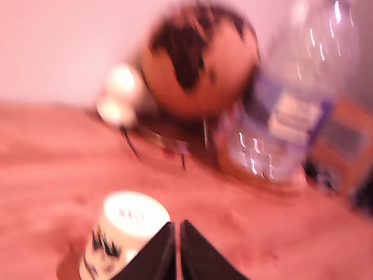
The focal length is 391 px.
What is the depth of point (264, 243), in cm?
59.5
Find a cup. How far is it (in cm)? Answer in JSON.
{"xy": [119, 238], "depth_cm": 37.3}
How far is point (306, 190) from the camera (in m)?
0.857
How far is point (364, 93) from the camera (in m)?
1.566
